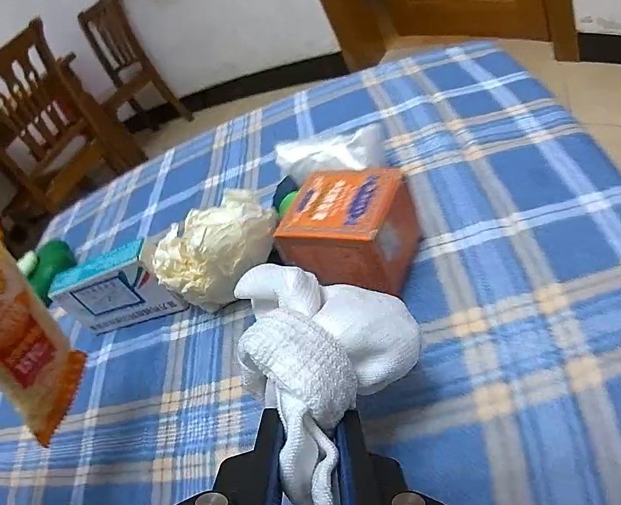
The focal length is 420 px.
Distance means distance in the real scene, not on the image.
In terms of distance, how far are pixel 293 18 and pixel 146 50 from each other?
88.3 centimetres

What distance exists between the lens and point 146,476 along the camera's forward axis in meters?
0.176

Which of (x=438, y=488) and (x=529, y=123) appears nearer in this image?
(x=438, y=488)

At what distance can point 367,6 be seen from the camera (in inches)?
67.03

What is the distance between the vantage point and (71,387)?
0.550 feet

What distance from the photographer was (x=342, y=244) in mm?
168

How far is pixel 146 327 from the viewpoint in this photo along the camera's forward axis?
0.827ft

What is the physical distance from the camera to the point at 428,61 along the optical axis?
1.163ft

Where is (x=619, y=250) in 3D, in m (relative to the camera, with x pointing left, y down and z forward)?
(-0.140, -0.006, 0.155)

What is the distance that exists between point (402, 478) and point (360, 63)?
74.72 inches

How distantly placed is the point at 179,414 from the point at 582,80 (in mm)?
1582

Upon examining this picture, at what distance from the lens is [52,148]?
1228 millimetres

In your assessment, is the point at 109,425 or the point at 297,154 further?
the point at 297,154

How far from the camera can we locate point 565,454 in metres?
0.113

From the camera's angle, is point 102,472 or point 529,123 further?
point 529,123

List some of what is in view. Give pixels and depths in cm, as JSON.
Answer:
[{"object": "white sock", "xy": [324, 351], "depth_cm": 11.1}, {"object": "orange carton", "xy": [351, 235], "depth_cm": 16.4}, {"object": "teal-and-white box", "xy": [112, 290], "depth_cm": 23.3}]

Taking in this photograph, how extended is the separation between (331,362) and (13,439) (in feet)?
0.947

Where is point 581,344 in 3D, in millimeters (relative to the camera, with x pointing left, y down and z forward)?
(-105, 32, 137)
